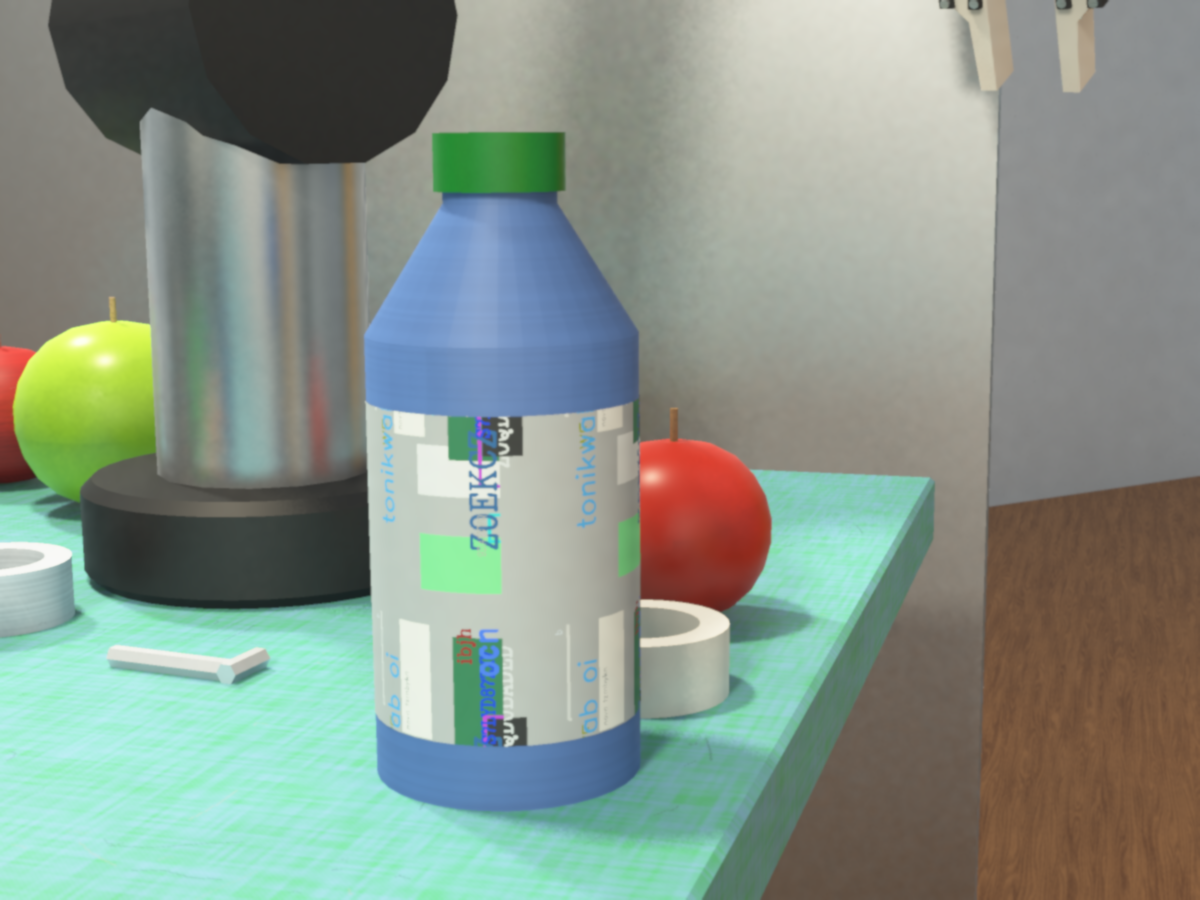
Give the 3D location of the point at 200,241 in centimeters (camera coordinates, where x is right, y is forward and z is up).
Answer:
(-12.9, 56.8, 6.7)

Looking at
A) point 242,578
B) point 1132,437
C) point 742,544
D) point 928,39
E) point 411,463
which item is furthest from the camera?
point 1132,437

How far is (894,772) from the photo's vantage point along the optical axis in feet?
3.303

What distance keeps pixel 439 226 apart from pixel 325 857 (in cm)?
13.8

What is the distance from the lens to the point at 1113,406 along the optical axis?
452.7 centimetres

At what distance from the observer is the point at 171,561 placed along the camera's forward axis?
0.560 m

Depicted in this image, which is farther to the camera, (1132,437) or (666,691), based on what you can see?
(1132,437)

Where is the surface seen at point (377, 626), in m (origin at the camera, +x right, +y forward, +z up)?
(-0.051, 0.402, -0.040)

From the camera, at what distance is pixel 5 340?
1.126 metres

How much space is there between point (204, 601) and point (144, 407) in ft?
0.507

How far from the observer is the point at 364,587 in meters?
0.572

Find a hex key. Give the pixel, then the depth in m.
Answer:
[189, 663], 0.489 m

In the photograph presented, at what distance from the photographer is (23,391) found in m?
0.701

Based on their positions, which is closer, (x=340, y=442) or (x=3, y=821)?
(x=3, y=821)

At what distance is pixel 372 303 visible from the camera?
105.0 cm

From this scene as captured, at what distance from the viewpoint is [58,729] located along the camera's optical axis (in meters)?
0.447

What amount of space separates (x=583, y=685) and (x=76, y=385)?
367mm

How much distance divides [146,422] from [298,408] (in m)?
0.137
